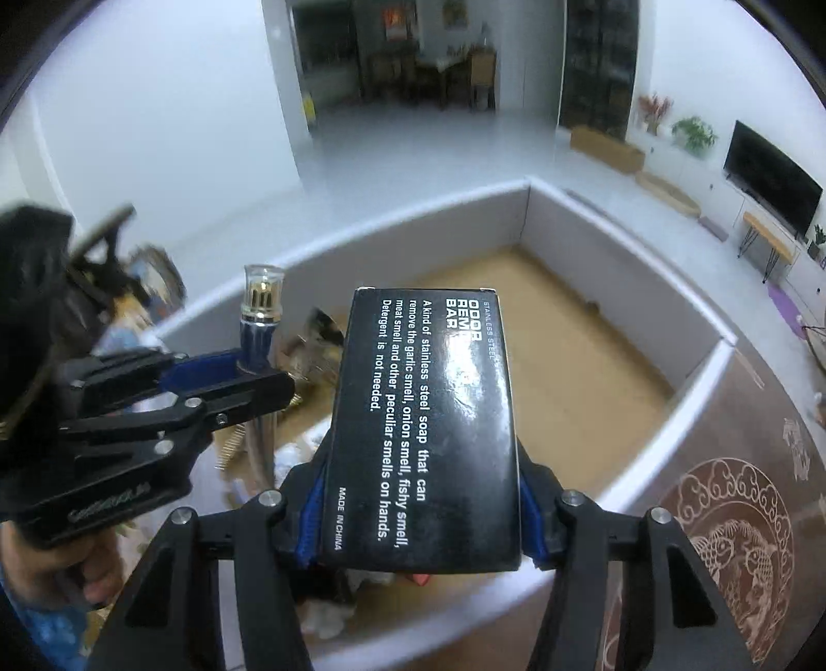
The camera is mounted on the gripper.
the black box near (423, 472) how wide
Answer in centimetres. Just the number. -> 6.0
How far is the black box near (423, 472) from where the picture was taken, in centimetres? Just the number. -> 9.2
